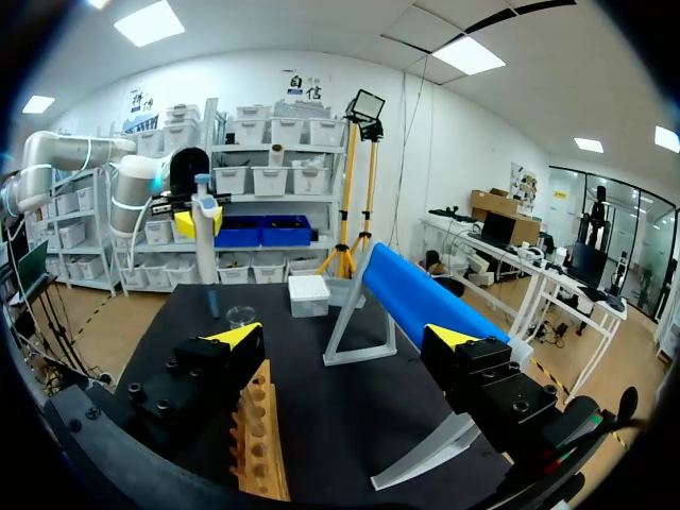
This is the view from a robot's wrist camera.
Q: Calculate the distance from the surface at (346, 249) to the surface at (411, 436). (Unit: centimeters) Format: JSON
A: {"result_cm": 166.8}
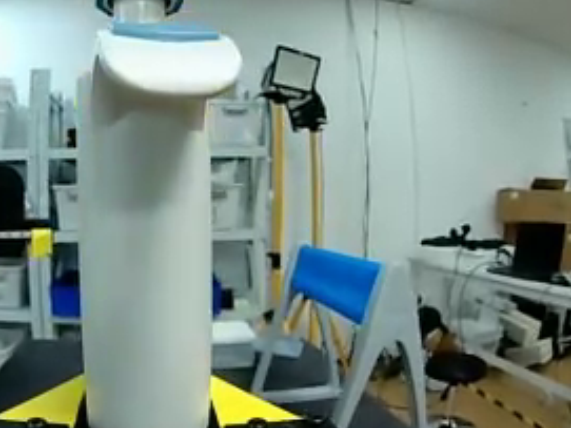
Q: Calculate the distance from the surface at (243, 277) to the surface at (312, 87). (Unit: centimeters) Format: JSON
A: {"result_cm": 124.1}
